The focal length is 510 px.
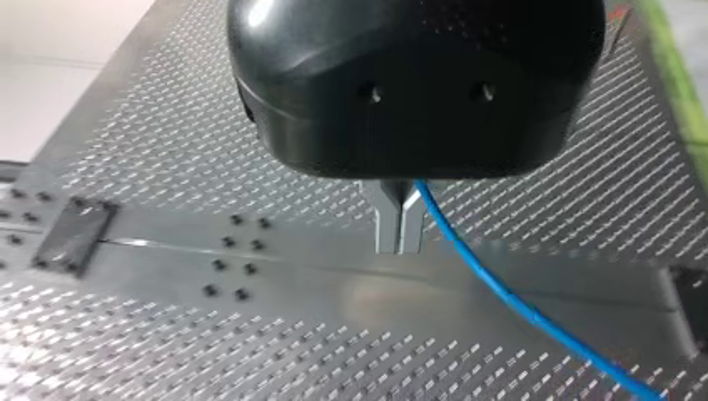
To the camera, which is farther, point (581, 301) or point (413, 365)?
point (581, 301)

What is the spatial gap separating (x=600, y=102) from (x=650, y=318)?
338 mm

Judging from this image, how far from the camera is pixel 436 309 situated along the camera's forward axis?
18.87 inches

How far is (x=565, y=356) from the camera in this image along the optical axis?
45.3 cm

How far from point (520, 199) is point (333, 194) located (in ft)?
0.697

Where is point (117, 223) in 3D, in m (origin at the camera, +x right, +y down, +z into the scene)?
(-0.253, 0.007, 0.533)

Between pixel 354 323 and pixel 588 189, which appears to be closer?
pixel 354 323

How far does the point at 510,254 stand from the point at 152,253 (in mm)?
363

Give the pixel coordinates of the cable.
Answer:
(501, 293)

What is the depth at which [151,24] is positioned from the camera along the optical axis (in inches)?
31.07

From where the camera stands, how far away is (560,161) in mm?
621

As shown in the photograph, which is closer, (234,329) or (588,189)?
(234,329)

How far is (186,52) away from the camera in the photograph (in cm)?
74.3

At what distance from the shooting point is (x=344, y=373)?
436 millimetres

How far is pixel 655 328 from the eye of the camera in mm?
475

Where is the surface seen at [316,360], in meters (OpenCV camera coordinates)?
(-0.038, 0.125, 0.443)

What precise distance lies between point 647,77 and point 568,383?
519mm

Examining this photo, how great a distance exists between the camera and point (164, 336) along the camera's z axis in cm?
45.3
